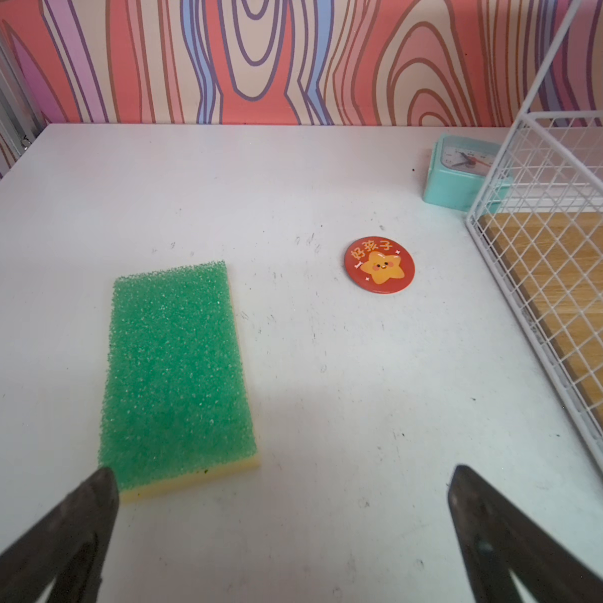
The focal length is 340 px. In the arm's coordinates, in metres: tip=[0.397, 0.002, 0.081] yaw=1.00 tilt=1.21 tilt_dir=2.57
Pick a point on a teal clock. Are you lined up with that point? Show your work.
Teal clock: at (462, 160)
Spot straight below the gripper: (276, 539)
Offset right in the image ≈ 0.152 m
Offset up in the image ≈ 0.238 m
Image right, in the arm's axes = (cos(yaw), sin(yaw)) = (cos(1.00), sin(1.00)) = (0.540, 0.841)
Image up, in the arm's axes = (-sin(yaw), cos(yaw)) = (-0.841, 0.540)
Move = offset right × image right + offset up × image up = 0.152 × (0.540, 0.841) + 0.238 × (-0.841, 0.540) = (-0.118, 0.256) m
Target = tip + move = (0.397, 0.002) + (-0.118, 0.256) = (0.279, 0.258) m
Distance to move = √((-0.118)² + 0.256²) = 0.282 m
Lined up (within 0.02 m)? 0.282 ≥ 0.02, so no
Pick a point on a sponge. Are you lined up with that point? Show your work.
Sponge: at (177, 421)
Spot straight below the gripper: (276, 539)
Offset right in the image ≈ -0.046 m
Offset up in the image ≈ 0.040 m
Image right, in the arm's axes = (cos(yaw), sin(yaw)) = (cos(1.00), sin(1.00)) = (0.540, 0.841)
Image up, in the arm's axes = (-sin(yaw), cos(yaw)) = (-0.841, 0.540)
Move = offset right × image right + offset up × image up = -0.046 × (0.540, 0.841) + 0.040 × (-0.841, 0.540) = (-0.058, -0.017) m
Target = tip + move = (0.397, 0.002) + (-0.058, -0.017) = (0.339, -0.015) m
Distance to move = √((-0.058)² + (-0.017)²) = 0.060 m
Lined up (within 0.02 m)? 0.060 ≥ 0.02, so no
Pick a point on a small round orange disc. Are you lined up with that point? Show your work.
Small round orange disc: at (378, 262)
Spot straight below the gripper: (276, 539)
Offset right in the image ≈ 0.071 m
Offset up in the image ≈ 0.152 m
Image right, in the arm's axes = (cos(yaw), sin(yaw)) = (cos(1.00), sin(1.00)) = (0.540, 0.841)
Image up, in the arm's axes = (-sin(yaw), cos(yaw)) = (-0.841, 0.540)
Move = offset right × image right + offset up × image up = 0.071 × (0.540, 0.841) + 0.152 × (-0.841, 0.540) = (-0.089, 0.142) m
Target = tip + move = (0.397, 0.002) + (-0.089, 0.142) = (0.308, 0.144) m
Distance to move = √((-0.089)² + 0.142²) = 0.168 m
Lined up (within 0.02 m)? 0.168 ≥ 0.02, so no
